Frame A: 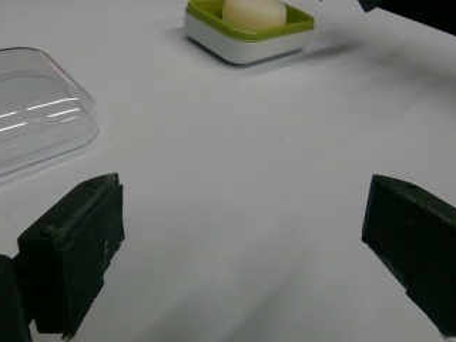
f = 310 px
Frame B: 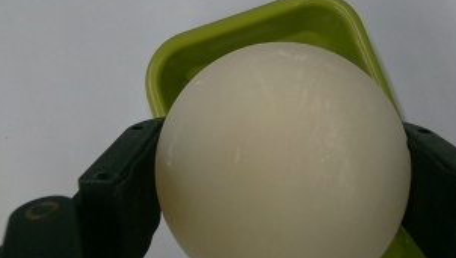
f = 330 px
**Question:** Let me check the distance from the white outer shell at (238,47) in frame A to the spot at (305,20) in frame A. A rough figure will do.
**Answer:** About 4 in apart.

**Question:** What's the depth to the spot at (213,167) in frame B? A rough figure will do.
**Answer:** 3 in.

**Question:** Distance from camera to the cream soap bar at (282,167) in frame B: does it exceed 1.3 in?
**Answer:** Yes.

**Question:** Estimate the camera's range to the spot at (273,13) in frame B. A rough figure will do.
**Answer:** Close to 5 in.

